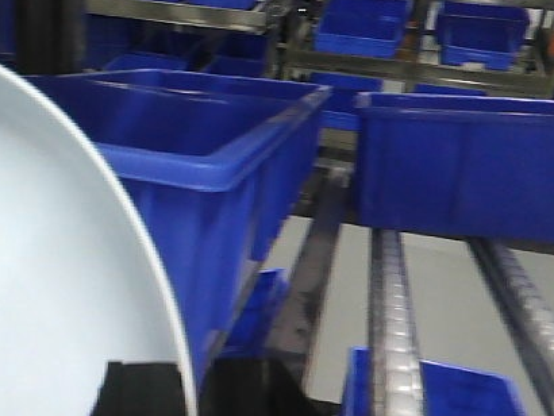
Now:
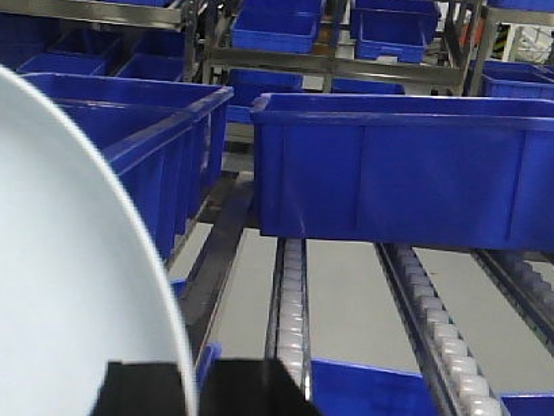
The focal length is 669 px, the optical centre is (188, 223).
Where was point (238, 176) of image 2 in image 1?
[329, 172]
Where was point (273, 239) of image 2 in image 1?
[369, 234]
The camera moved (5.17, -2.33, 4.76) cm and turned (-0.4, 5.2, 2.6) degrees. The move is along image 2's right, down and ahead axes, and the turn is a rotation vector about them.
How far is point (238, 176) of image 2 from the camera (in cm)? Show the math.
Match in image 1: (329, 172)
Lens distortion: small
Without the rotation = (329, 172) rotated by (0.4, -5.2, -2.6) degrees = (264, 163)
Disparity in x = 264 - 238 = 26 px
Pixels from centre = 264 - 188 = 76 px
Depth = (focal length × move right - pixels from centre × move ahead) / disparity = (669 × 5.17 - 76 × 4.76) / 26 = (3458.73 - 361.76) / 26 = 3096.97 / 26 = 119.1 cm
